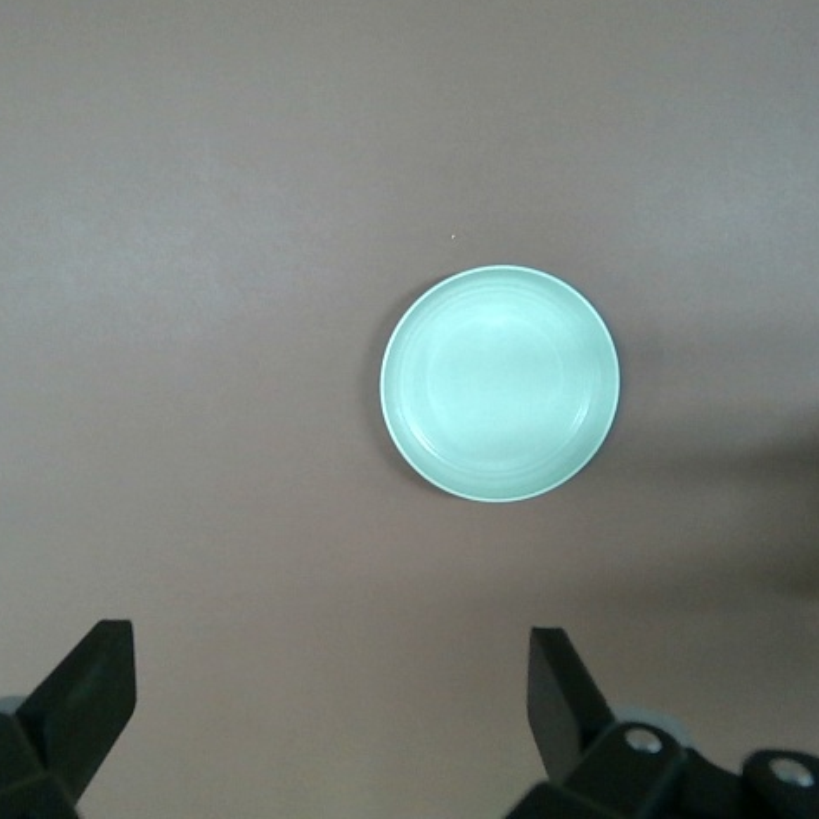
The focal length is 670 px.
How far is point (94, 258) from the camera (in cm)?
53.8
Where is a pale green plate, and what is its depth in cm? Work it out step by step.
Position in the image: (501, 364)
Endpoints: (381, 383), (619, 383)
Size in the image = 619 - 381 = 238 px
Actual size ≈ 18.4 cm
Distance from the camera = focal length × actual size / size in the image = 670 × 18.4 / 238 = 51.8 cm
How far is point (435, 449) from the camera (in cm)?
54.4
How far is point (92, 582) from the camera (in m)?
0.576
